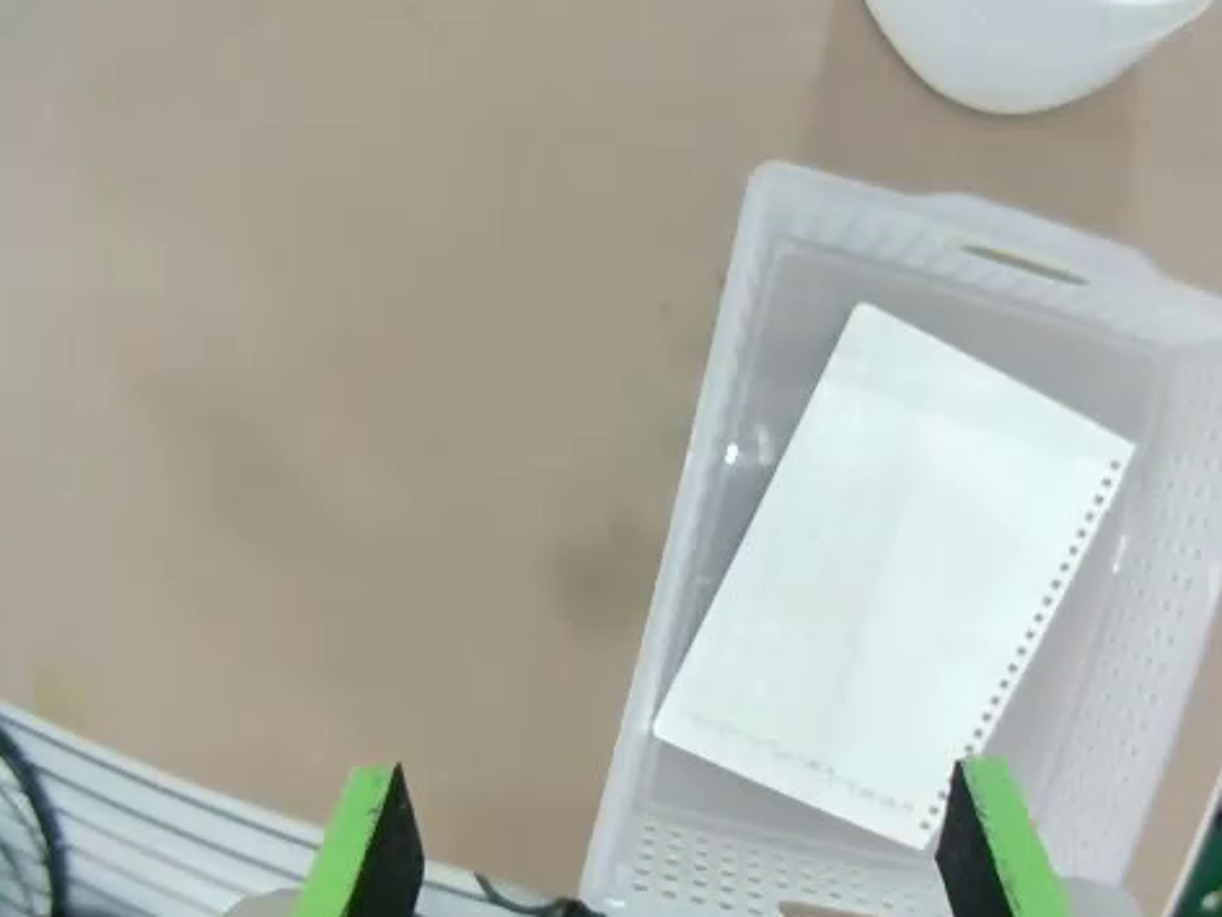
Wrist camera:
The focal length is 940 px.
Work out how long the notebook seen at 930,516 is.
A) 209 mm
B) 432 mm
A
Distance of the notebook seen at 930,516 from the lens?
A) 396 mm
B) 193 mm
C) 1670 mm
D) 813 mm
A
